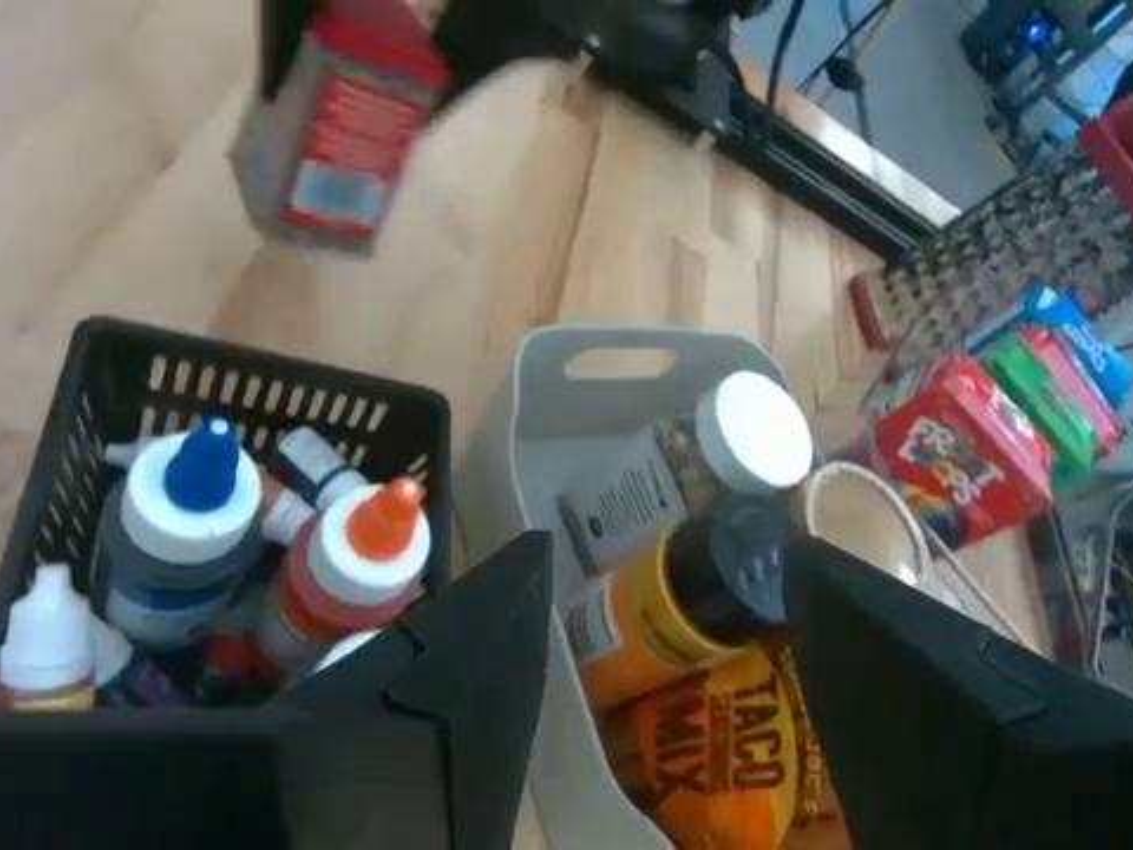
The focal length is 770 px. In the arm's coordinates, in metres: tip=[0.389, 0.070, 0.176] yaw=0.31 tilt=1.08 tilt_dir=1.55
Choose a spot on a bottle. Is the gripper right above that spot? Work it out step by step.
Bottle: at (43, 683)
Spot straight below the gripper: (341, 790)
Error right in the picture ≈ -0.082 m
Error up in the picture ≈ 0.003 m
Picture right, in the arm's axes = (cos(yaw), sin(yaw)) = (cos(0.31), sin(0.31)) = (0.952, 0.305)
Picture up, in the arm's axes = (-sin(yaw), cos(yaw)) = (-0.305, 0.952)
Move = error right × picture right + error up × picture up = -0.082 × (0.952, 0.305) + 0.003 × (-0.305, 0.952) = (-0.079, -0.022) m
New position = tip + move = (0.389, 0.070) + (-0.079, -0.022) = (0.310, 0.048) m
Length of the move = √((-0.079)² + (-0.022)²) = 0.082 m
Lined up (within 0.02 m)? 0.082 ≥ 0.02, so no
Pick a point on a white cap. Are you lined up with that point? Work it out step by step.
White cap: at (751, 423)
Spot straight below the gripper: (341, 790)
Error right in the picture ≈ 0.090 m
Error up in the picture ≈ 0.109 m
Picture right, in the arm's axes = (cos(yaw), sin(yaw)) = (cos(0.31), sin(0.31)) = (0.952, 0.305)
Picture up, in the arm's axes = (-sin(yaw), cos(yaw)) = (-0.305, 0.952)
Move = error right × picture right + error up × picture up = 0.090 × (0.952, 0.305) + 0.109 × (-0.305, 0.952) = (0.052, 0.131) m
New position = tip + move = (0.389, 0.070) + (0.052, 0.131) = (0.441, 0.201) m
Length of the move = √(0.052² + 0.131²) = 0.141 m
Lined up (within 0.02 m)? 0.141 ≥ 0.02, so no
